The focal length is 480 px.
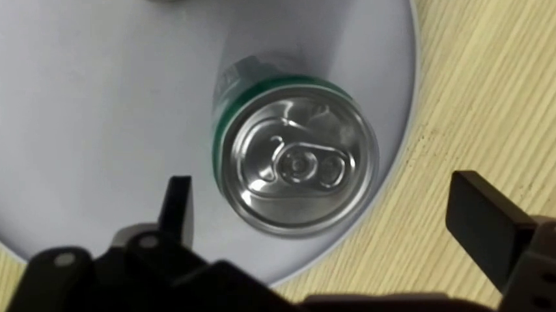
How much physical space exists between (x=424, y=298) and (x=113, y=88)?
203 mm

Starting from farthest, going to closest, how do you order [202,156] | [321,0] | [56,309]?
[202,156] → [321,0] → [56,309]

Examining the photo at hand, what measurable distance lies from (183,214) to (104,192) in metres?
0.156

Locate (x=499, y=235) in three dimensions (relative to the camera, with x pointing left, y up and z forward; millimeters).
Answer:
(-60, -22, 137)

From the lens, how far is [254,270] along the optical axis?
0.922ft

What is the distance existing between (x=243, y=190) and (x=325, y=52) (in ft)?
0.387

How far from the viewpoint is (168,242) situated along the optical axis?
0.366ft

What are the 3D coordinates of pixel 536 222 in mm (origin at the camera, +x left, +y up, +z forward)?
(-65, -17, 129)

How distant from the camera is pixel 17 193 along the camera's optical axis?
0.262 meters

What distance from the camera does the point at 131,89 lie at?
9.87 inches

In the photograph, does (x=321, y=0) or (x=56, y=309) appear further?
(x=321, y=0)

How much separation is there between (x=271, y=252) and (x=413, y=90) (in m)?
0.119

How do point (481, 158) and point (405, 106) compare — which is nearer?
point (405, 106)

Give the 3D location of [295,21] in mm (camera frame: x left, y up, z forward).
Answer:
(-9, 70, 246)

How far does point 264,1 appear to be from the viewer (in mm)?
242

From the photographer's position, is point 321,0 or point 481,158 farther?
point 481,158

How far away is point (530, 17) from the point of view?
25.5 cm

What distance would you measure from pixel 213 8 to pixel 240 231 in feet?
0.416

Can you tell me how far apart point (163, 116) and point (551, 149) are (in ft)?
0.703

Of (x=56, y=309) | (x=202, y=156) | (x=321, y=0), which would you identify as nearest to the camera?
(x=56, y=309)

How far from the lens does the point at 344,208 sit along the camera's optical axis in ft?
0.549

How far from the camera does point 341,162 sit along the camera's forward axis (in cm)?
16.1

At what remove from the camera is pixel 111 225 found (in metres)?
0.273
